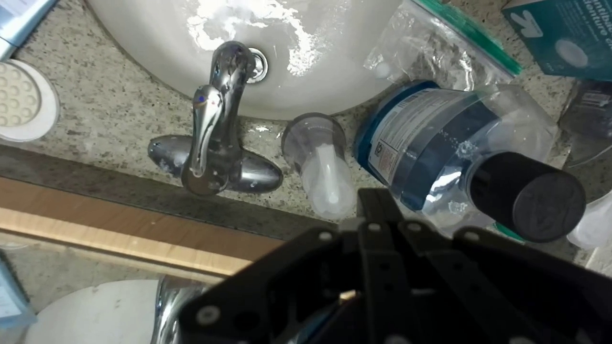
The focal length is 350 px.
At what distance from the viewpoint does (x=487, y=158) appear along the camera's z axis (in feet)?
0.72

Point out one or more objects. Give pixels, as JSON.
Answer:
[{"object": "shiny chrome faucet", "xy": [218, 131]}]

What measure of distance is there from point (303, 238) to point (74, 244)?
0.26 m

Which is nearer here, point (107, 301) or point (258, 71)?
point (258, 71)

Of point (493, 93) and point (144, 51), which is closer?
point (493, 93)

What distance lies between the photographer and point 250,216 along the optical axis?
15.99 inches

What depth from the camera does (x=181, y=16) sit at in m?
0.39

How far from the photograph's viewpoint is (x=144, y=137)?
414 millimetres

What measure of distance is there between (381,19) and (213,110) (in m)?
0.23

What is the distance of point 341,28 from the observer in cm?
40.5

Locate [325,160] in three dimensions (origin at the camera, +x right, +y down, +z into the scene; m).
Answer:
(0.012, -0.008, 0.243)

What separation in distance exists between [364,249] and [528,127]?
18.6 cm

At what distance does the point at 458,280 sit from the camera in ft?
0.30

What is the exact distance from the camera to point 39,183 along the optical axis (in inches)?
13.52

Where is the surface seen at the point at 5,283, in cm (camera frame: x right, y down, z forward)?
(-37.5, 13.7, 43.4)

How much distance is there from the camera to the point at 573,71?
379 millimetres

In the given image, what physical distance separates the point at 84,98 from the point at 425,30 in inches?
15.68

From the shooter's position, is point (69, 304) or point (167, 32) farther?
point (69, 304)
